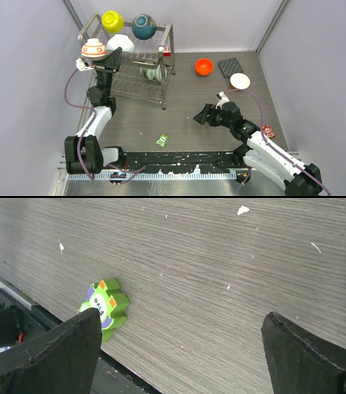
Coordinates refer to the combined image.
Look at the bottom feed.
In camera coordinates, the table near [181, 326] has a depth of 0.299 m.
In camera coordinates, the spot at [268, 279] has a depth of 0.235 m.
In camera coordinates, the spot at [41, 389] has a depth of 0.090 m.
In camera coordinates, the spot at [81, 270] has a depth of 0.406 m.
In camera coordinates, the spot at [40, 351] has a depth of 0.094 m.
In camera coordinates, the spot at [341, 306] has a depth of 0.202 m.
